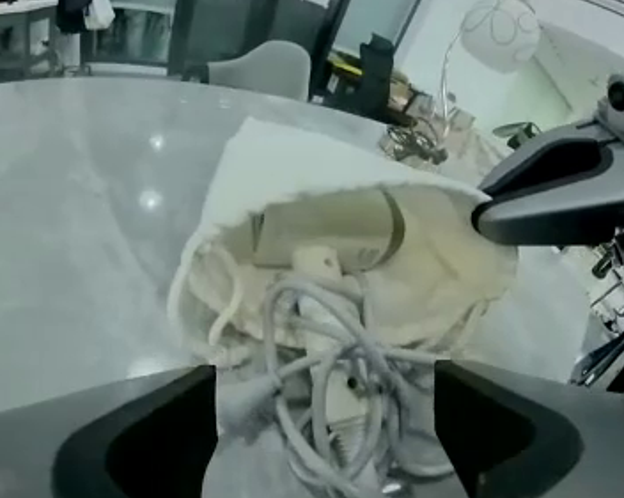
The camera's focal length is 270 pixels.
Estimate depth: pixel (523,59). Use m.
Around 0.290 m.
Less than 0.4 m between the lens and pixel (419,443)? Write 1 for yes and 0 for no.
1
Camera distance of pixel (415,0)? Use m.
Around 2.393 m.
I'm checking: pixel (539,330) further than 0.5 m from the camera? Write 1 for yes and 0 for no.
0
